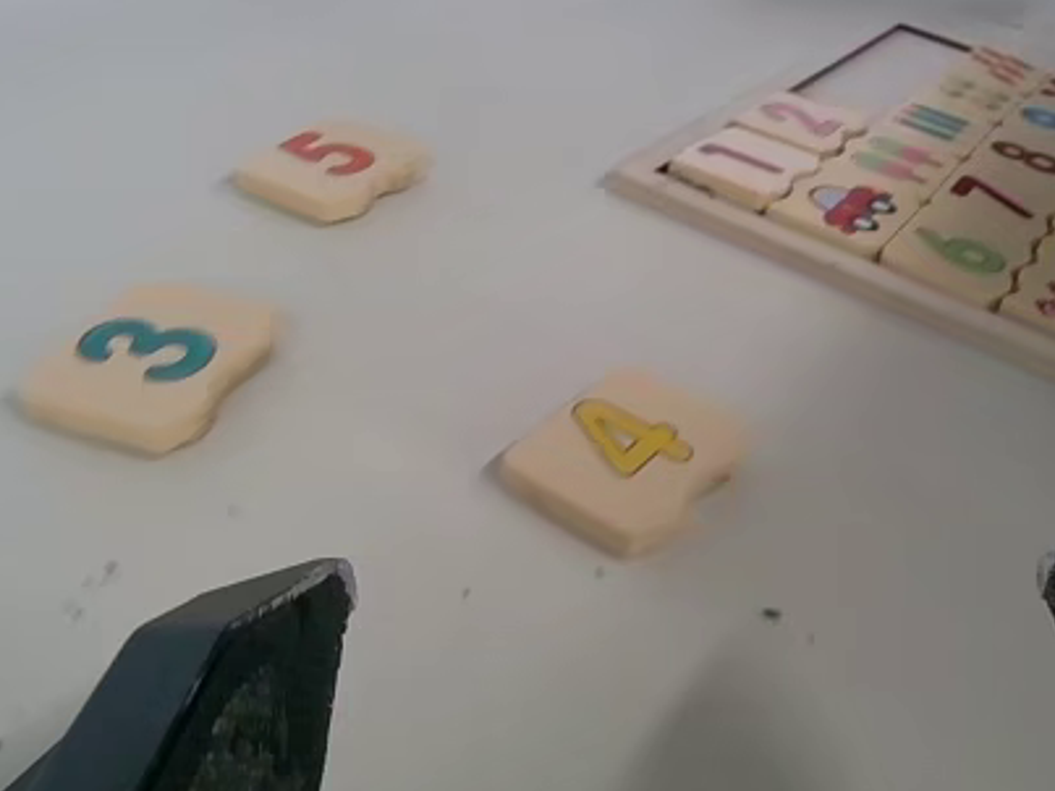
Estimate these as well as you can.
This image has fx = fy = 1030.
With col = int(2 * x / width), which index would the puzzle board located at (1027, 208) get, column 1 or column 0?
column 1
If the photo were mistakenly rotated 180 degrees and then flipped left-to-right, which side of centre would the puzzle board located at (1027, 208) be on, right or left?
right
